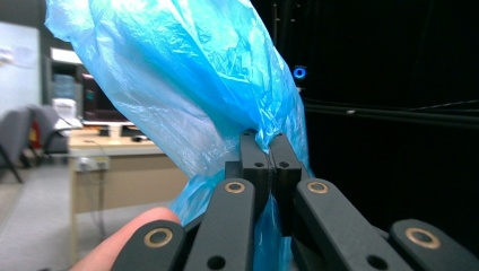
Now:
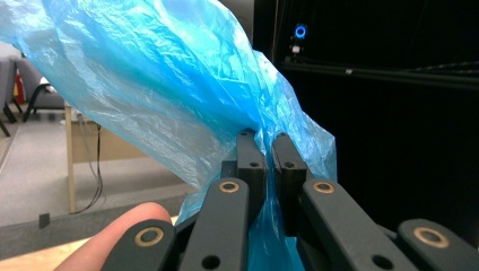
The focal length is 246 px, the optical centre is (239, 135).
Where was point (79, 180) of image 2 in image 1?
[83, 227]
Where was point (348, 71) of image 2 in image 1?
[350, 111]
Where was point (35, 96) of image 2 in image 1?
[49, 141]
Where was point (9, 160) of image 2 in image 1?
[18, 209]
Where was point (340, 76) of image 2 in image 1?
[342, 115]
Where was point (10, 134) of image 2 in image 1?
[22, 181]
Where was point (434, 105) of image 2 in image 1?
[444, 146]
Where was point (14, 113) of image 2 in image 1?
[28, 158]
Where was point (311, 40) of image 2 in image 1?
[311, 79]
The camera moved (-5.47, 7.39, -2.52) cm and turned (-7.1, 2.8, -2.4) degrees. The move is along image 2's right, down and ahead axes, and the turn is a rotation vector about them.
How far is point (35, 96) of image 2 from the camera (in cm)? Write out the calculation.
In image 1: (49, 141)
Lens distortion: small
With the camera's turn undone = (49, 141) rotated by (7.1, -2.8, 2.4) degrees = (28, 101)
Disparity in x = 28 - 35 = -7 px, too small to triangulate
Estimated depth ≈ 297.0 cm
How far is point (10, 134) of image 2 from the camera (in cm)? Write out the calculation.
In image 1: (22, 181)
Lens distortion: small
With the camera's turn undone = (22, 181) rotated by (7.1, -2.8, 2.4) degrees = (2, 142)
Disparity in x = 2 - 10 = -8 px, too small to triangulate
Estimated depth ≈ 250.9 cm
